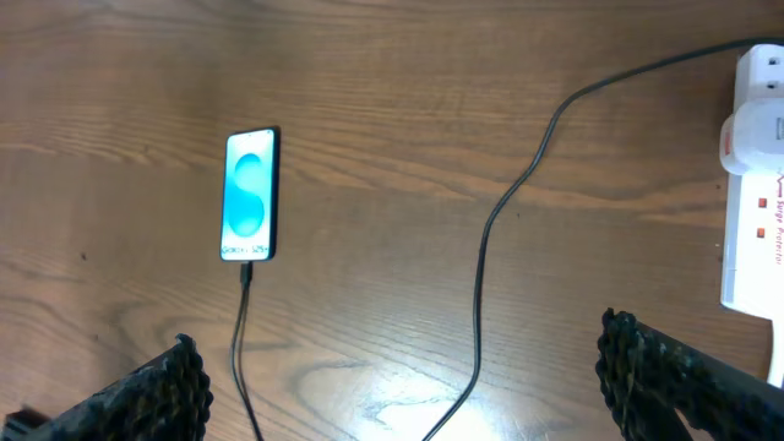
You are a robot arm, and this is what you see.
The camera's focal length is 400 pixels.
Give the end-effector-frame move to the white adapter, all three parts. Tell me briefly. 24.9 centimeters to the right, 1.4 centimeters up and 20.2 centimeters forward in the hand's frame.
